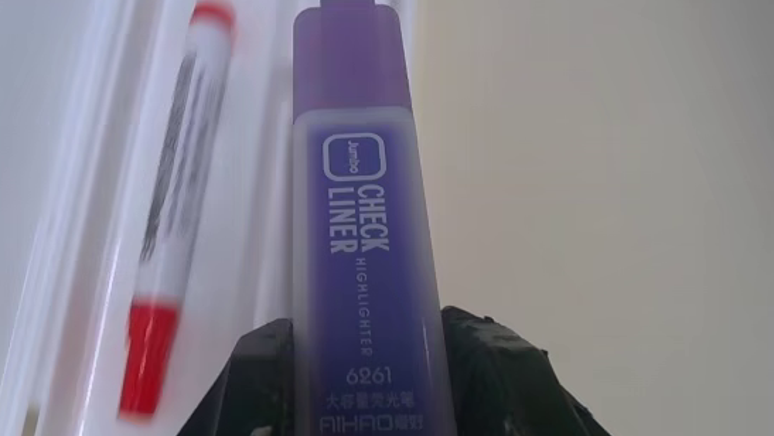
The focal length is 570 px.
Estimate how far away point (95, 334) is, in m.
0.158
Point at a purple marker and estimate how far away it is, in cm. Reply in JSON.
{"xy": [375, 435], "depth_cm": 7.9}
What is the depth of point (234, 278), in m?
0.160
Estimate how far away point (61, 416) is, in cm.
15.3
